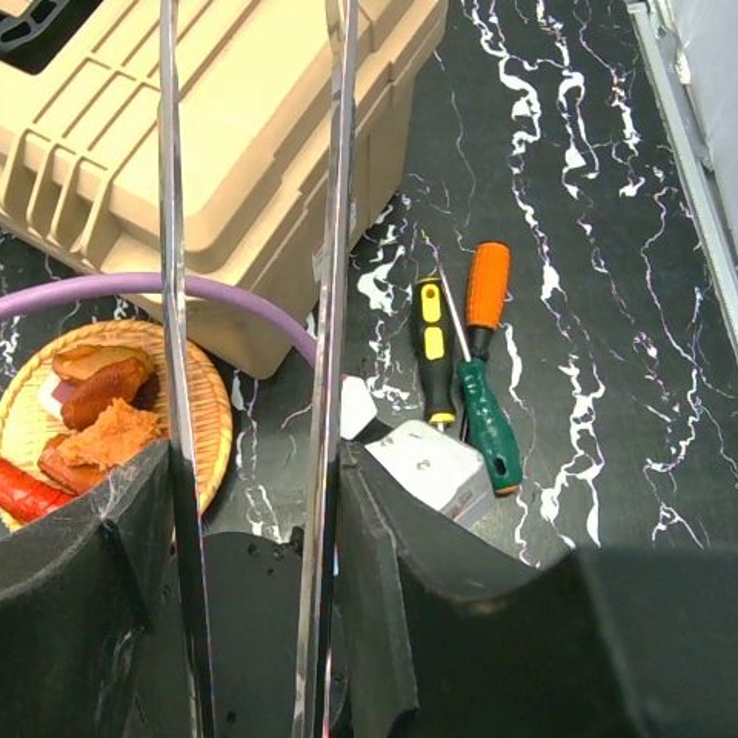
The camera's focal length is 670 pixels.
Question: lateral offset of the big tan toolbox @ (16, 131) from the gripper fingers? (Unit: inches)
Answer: left by 4.6 in

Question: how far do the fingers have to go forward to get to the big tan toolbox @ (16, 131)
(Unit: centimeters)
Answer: 20.9 cm

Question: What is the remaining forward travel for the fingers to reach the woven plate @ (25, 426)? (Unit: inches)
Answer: 8.0 in

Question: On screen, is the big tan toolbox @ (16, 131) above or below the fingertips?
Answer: above

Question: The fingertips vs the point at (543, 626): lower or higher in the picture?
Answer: higher

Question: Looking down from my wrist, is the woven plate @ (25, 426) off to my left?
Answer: yes

